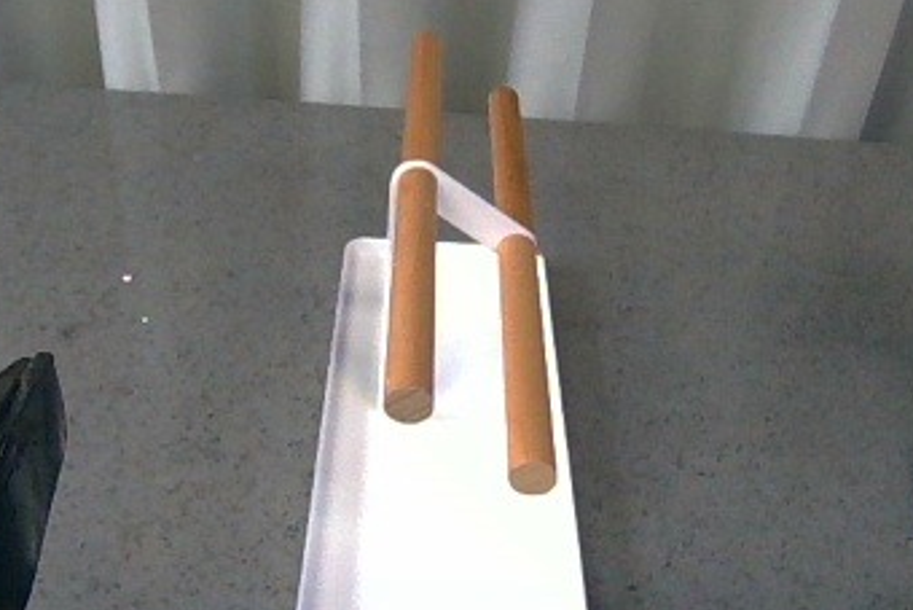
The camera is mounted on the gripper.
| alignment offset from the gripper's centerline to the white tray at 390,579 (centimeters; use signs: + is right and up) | (-1, -27) |
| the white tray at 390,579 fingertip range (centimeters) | 34 |
